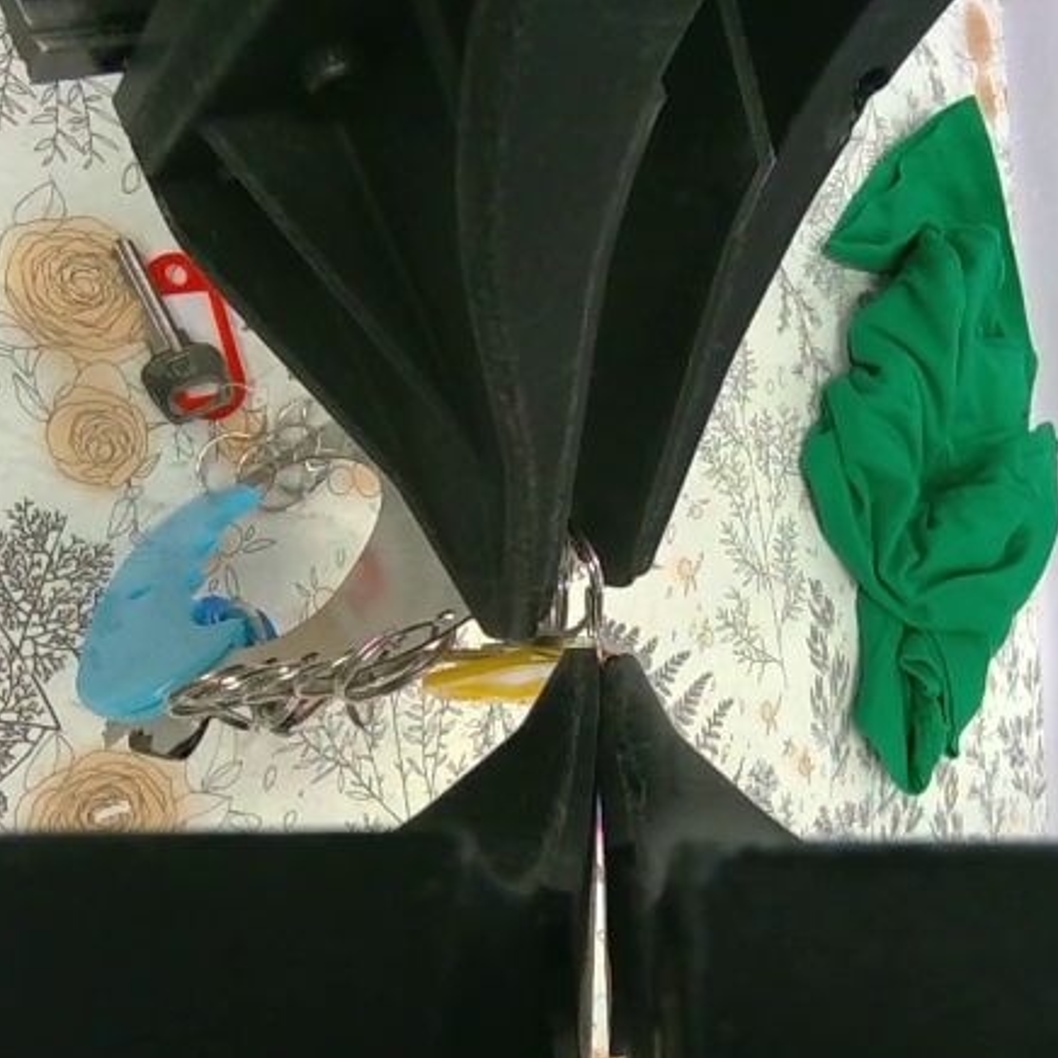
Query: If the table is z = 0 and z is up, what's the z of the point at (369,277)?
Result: Its height is 7.3 inches.
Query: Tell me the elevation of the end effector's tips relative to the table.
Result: The tips are 6.8 inches up.
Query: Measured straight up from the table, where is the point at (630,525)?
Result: Its height is 7.1 inches.
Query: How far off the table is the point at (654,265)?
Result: Its height is 8.0 inches.
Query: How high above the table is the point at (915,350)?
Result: Its height is 1.5 inches.
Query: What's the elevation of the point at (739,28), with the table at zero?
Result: It's 8.8 inches up.
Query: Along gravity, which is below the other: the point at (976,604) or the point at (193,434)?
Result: It's the point at (193,434).
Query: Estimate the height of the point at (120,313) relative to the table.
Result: It's 0.0 inches up.
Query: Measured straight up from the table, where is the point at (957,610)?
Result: Its height is 1.6 inches.
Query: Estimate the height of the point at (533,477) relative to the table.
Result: Its height is 7.7 inches.
